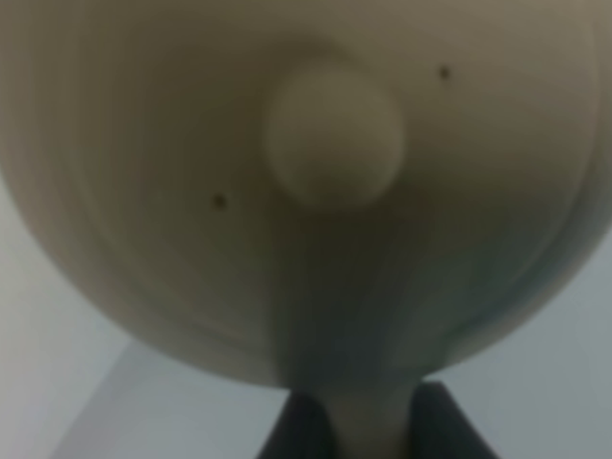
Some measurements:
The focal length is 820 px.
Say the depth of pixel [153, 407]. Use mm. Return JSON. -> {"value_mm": 564}
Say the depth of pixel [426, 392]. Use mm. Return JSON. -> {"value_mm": 112}
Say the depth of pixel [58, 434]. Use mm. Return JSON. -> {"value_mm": 585}
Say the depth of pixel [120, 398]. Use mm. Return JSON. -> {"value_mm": 571}
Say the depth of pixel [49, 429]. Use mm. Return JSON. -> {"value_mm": 574}
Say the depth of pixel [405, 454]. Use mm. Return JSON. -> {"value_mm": 106}
